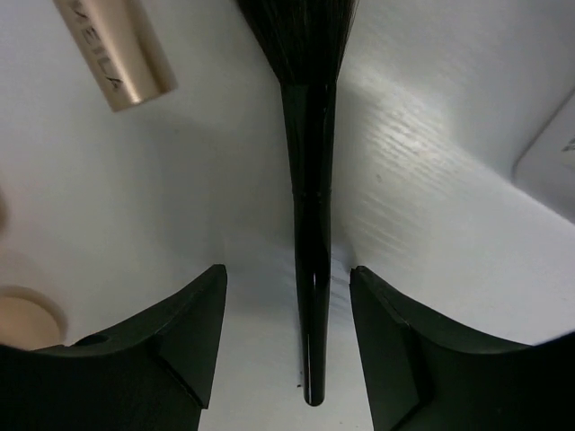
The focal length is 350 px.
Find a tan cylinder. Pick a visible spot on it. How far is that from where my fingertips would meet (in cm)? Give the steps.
Where the fingertips would meet: at (287, 271), depth ≈ 14.9 cm
Tan cylinder: at (114, 54), depth ≈ 10.3 cm
Ahead = object depth − fingertip depth = 10.3 − 14.9 = -4.6 cm
Right of the fingertips ≈ -5.0 cm
Down from the fingertips ≈ -7.0 cm
Straight-line distance = √(ahead² + right² + down²) = √((-4.6)² + (-5.0)² + (-7.0)²) = 9.8 cm
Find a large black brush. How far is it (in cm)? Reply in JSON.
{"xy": [306, 179], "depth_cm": 12.8}
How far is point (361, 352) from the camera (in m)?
0.127
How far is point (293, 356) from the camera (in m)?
0.175
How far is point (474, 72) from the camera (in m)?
0.120
